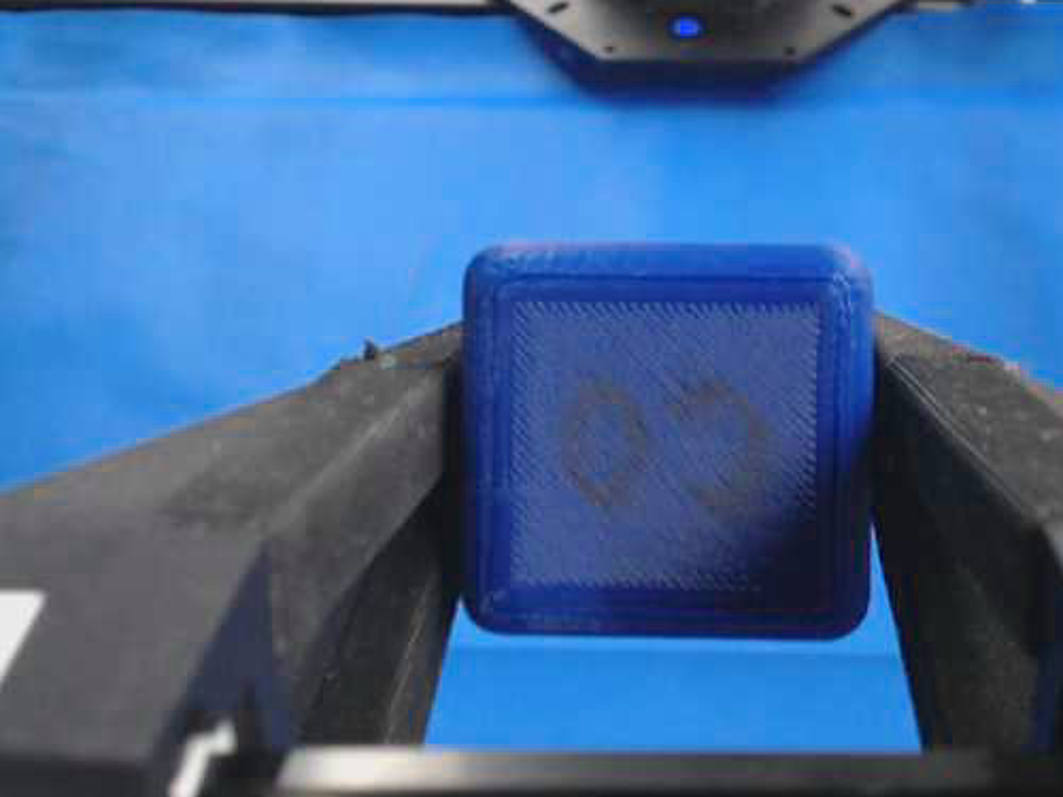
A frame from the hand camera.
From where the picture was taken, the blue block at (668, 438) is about 14 centimeters away.
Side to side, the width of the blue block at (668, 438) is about 4 centimeters.
